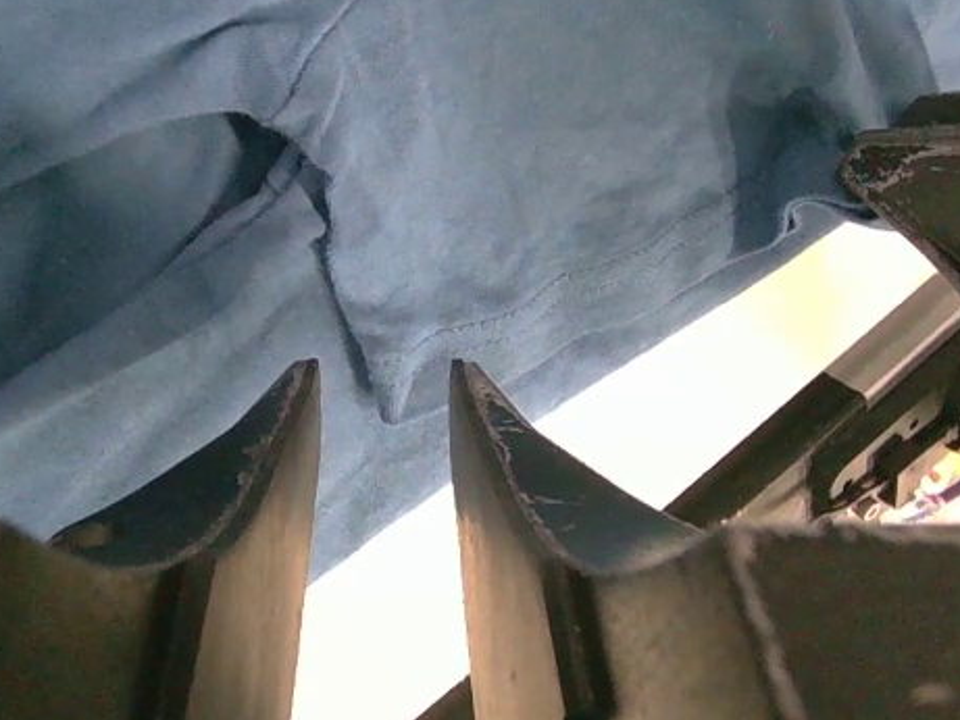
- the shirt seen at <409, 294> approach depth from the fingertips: 2.1 centimetres
